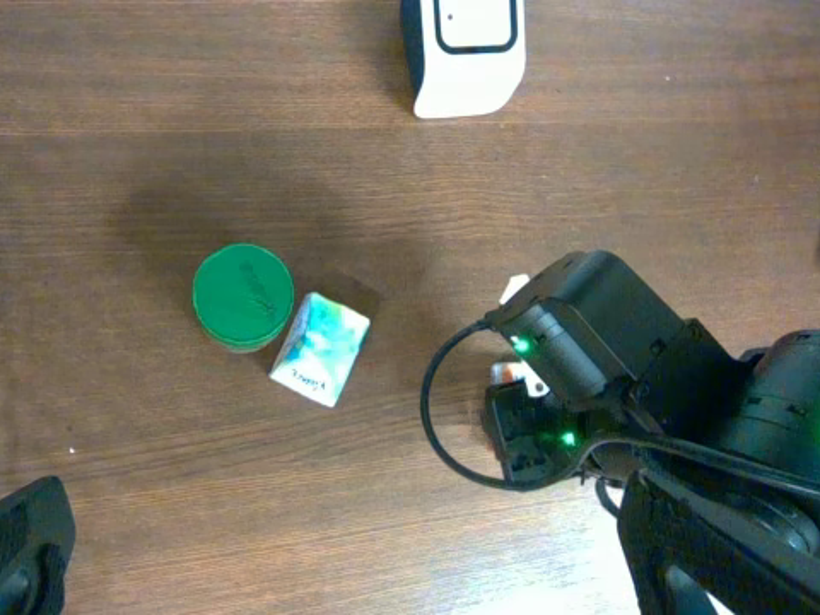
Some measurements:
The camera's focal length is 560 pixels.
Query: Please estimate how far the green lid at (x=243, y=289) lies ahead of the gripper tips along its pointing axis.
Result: About 26.0cm
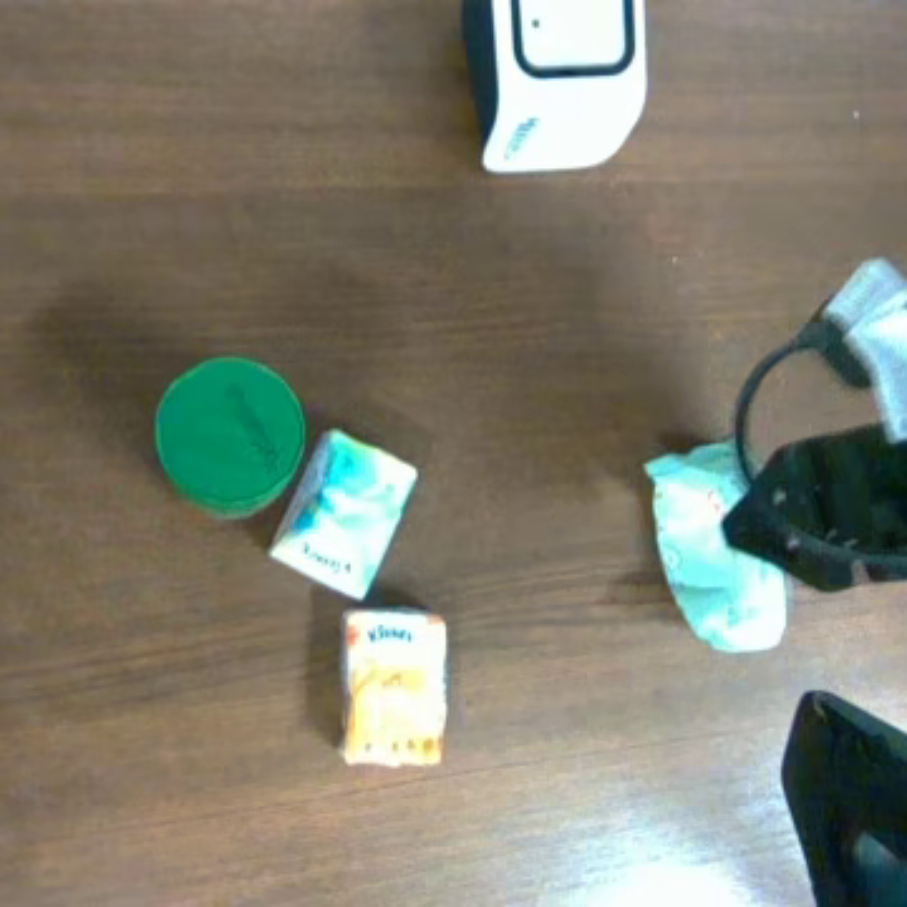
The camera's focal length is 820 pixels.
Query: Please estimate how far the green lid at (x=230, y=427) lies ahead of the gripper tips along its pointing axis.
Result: About 26.0cm
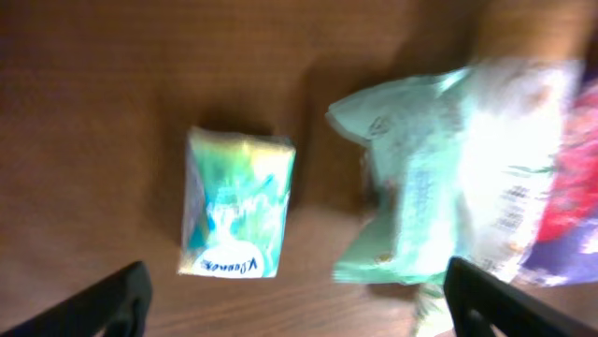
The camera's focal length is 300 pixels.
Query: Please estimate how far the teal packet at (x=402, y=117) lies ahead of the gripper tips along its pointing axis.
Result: About 7.7cm
